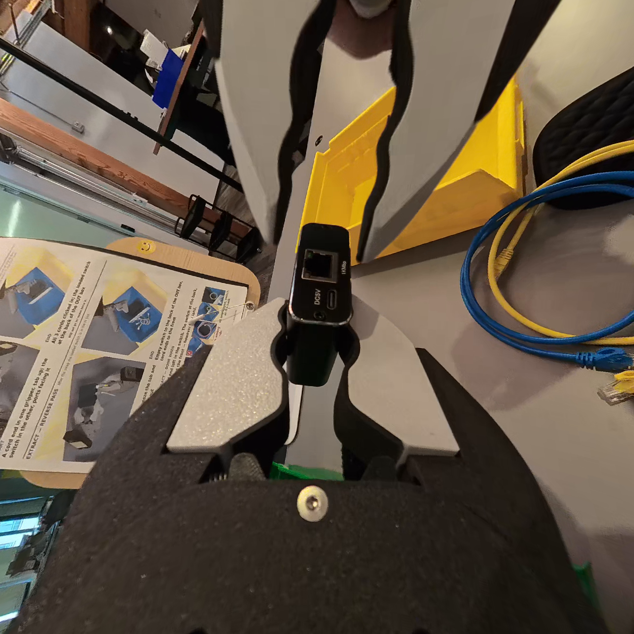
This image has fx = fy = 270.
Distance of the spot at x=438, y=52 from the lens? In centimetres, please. 7.3 cm
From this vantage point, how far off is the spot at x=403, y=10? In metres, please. 0.070 m
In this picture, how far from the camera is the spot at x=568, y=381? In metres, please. 0.227 m
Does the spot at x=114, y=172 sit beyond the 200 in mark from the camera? no
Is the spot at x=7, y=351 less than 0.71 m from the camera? yes
